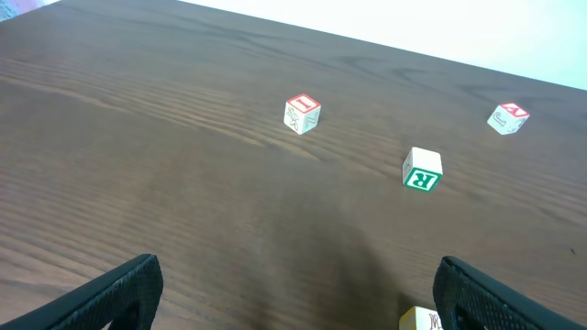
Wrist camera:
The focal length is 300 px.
side-to-side offset of the cube at (303, 106) from fingertips
right: 8 mm
How much more forward travel do the fingers need to be level with the cube at (303, 106)?
259 mm
